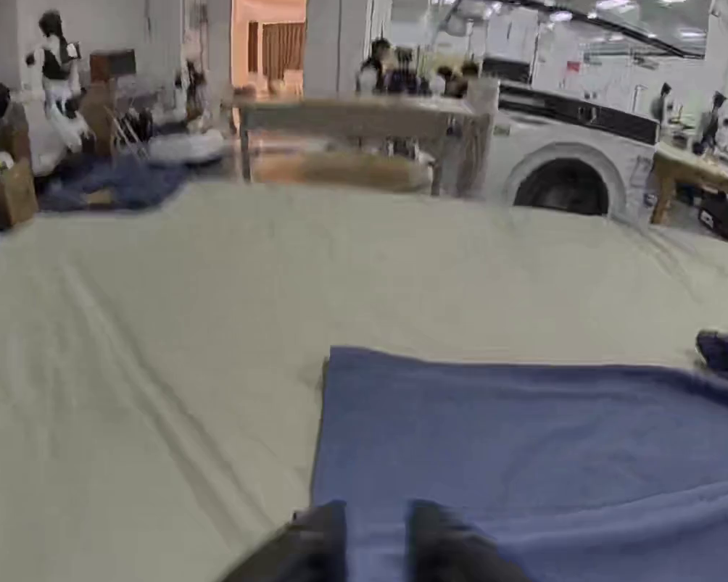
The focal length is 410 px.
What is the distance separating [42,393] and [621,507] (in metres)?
0.497

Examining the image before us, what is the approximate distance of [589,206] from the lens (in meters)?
1.284

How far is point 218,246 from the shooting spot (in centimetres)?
59.3

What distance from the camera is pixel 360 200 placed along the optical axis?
84.8 cm

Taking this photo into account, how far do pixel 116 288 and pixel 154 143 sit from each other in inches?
137.42

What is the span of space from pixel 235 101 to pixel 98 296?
3.758ft

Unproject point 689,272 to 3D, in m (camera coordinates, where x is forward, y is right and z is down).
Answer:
(0.642, 0.632, -0.048)

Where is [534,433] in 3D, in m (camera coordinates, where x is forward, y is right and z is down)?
(0.302, 0.138, 0.114)

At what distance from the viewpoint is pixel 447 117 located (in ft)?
4.207

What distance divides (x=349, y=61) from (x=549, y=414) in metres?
6.149

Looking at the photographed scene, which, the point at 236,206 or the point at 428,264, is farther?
the point at 236,206

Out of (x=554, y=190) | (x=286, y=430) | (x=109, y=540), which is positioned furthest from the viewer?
(x=554, y=190)

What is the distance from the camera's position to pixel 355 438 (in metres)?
0.296

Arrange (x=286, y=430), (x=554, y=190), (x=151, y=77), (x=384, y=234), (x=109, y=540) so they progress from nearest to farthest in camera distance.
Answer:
(x=109, y=540) → (x=286, y=430) → (x=384, y=234) → (x=554, y=190) → (x=151, y=77)

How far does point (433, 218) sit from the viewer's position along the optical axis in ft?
2.528

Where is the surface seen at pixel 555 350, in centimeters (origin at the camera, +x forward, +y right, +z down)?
(41.5, 20.8, 6.2)

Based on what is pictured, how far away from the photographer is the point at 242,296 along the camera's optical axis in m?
0.470

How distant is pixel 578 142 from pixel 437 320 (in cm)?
105.1

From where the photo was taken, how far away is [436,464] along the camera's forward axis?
279mm

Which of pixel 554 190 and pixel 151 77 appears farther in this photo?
pixel 151 77

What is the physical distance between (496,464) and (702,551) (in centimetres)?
18.5

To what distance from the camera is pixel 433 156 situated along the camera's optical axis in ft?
5.096

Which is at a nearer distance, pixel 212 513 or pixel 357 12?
pixel 212 513
